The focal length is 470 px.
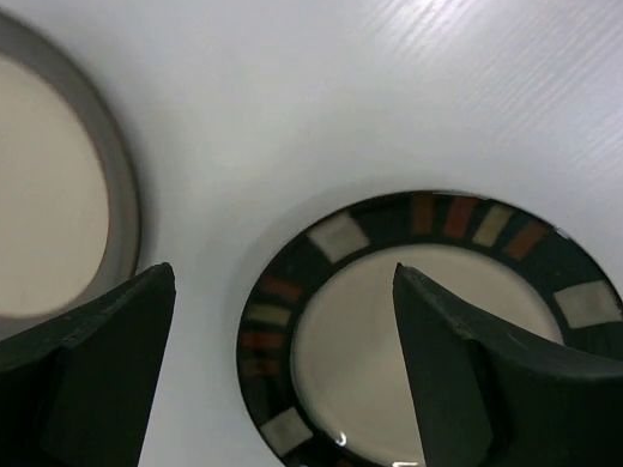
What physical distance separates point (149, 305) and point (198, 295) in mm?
181

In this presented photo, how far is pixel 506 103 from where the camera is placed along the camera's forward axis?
0.791 feet

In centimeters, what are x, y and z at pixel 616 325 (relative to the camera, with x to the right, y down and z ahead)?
(16.0, 4.8, 24.8)

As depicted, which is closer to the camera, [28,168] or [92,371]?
[92,371]

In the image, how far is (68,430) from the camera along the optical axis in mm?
85

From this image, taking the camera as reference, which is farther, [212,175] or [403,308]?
[212,175]

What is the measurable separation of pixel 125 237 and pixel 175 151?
0.059 metres

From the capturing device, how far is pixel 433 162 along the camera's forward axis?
256 millimetres

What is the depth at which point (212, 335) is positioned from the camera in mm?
312

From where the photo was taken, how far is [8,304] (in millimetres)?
328

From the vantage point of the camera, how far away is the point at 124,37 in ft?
0.848

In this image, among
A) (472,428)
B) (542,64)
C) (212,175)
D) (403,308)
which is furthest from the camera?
(212,175)

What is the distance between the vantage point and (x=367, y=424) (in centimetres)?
31.0

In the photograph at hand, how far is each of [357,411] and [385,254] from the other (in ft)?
0.367

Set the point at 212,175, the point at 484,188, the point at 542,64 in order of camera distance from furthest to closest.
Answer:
1. the point at 212,175
2. the point at 484,188
3. the point at 542,64

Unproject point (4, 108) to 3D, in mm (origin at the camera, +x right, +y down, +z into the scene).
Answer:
(-190, -77, 282)

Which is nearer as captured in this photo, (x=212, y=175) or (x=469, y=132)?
(x=469, y=132)

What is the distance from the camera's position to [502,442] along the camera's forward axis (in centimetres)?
7.2

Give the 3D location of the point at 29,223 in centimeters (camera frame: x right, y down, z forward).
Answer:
(-18.7, -0.7, 30.5)

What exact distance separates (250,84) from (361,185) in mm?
83

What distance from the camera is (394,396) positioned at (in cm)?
30.2

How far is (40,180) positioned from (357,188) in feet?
0.661

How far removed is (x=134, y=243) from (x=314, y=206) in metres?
0.106
